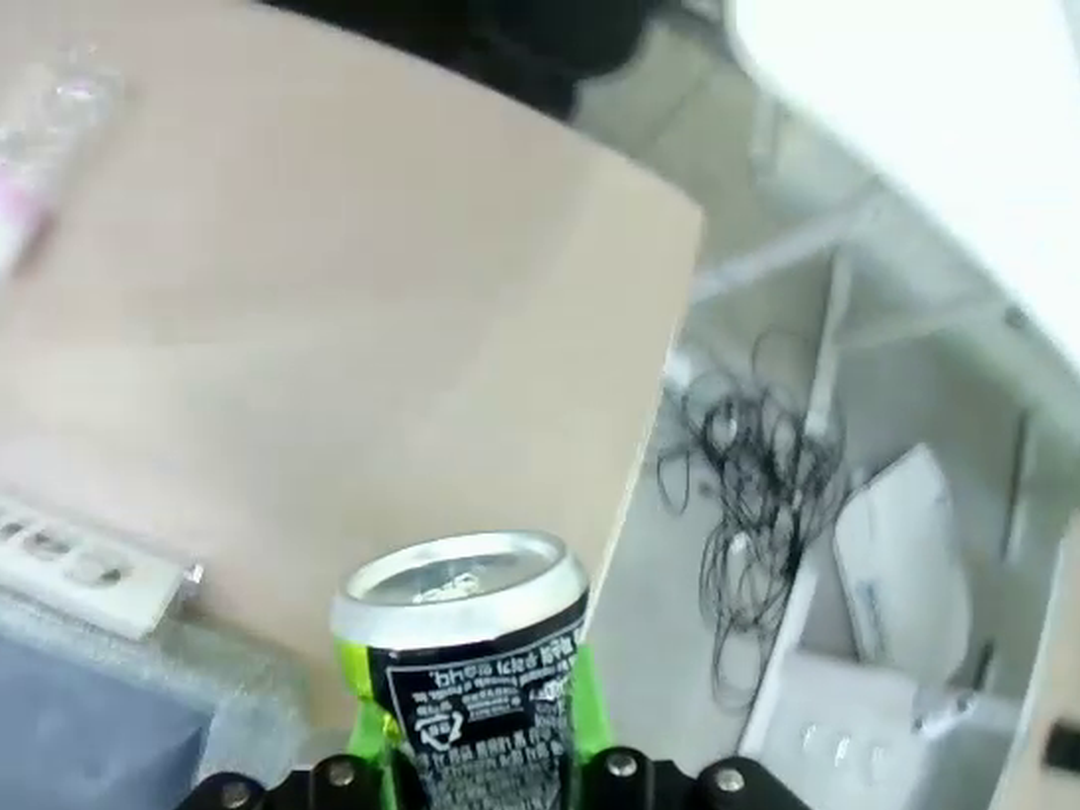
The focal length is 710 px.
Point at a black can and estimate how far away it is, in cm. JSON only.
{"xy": [472, 722], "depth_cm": 11.6}
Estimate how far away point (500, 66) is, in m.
0.36
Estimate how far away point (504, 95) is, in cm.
36.4
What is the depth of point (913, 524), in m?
1.47
